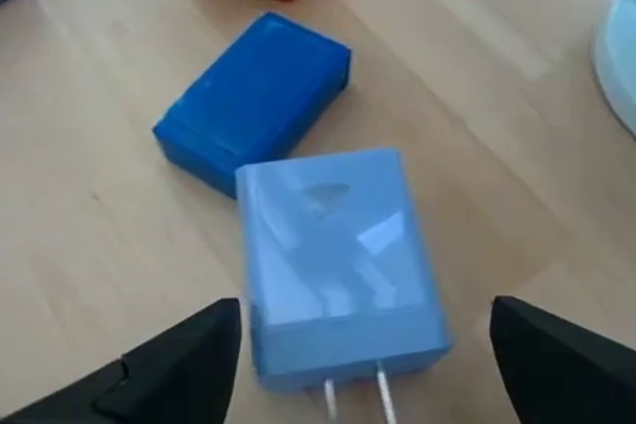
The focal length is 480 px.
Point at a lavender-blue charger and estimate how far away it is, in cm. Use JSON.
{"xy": [343, 263], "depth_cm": 11.4}
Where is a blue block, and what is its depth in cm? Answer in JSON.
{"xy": [255, 99], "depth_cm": 14.7}
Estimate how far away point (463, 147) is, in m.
0.161
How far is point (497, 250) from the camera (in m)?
0.145
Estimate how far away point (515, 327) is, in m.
0.095
